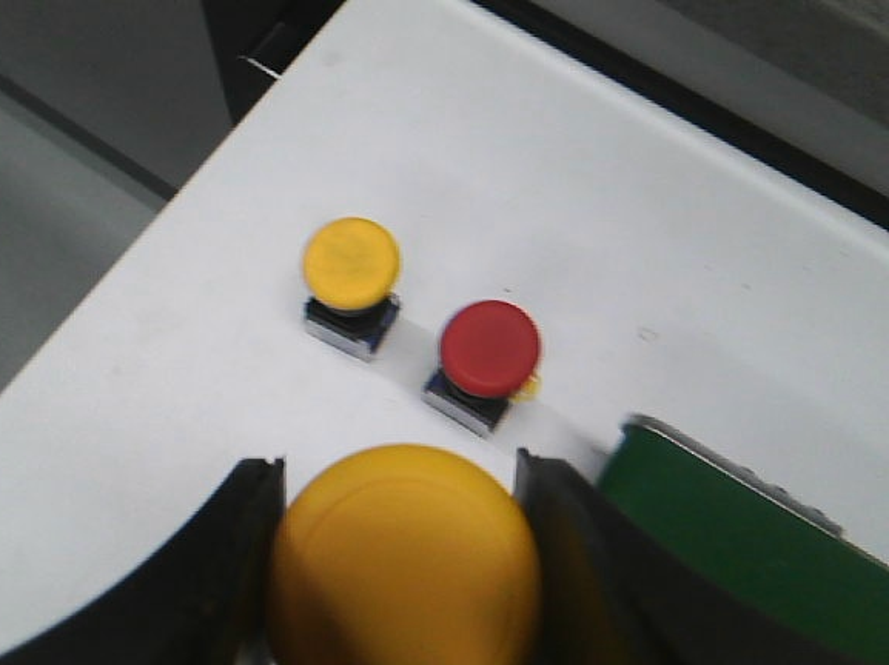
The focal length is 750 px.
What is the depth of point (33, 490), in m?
0.327
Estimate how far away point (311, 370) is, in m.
0.350
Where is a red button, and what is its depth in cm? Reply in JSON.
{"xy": [490, 342], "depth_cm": 27.8}
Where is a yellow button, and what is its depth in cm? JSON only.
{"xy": [353, 254], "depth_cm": 28.7}
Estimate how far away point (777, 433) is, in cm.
34.8
